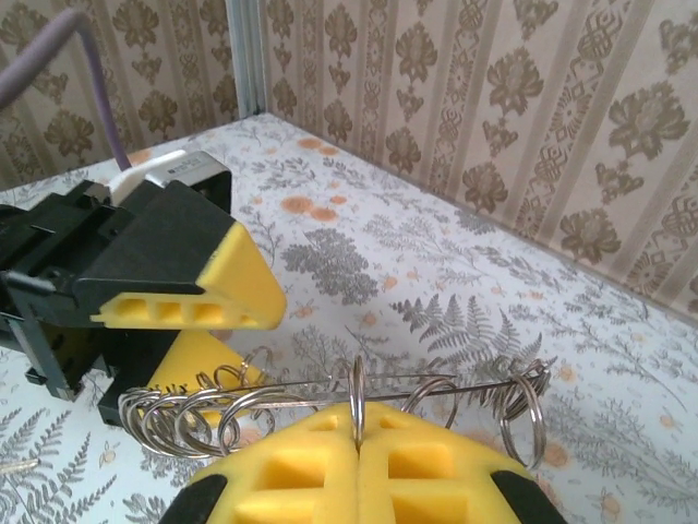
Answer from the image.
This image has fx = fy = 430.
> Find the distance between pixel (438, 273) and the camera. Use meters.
0.464 m
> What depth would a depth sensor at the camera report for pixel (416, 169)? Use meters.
0.638 m
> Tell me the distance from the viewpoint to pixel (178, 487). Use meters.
0.285 m
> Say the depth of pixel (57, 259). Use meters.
0.143 m
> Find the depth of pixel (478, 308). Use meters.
0.427 m
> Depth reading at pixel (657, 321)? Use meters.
0.423 m
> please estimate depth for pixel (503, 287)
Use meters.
0.451 m
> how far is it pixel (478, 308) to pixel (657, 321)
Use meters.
0.181 m
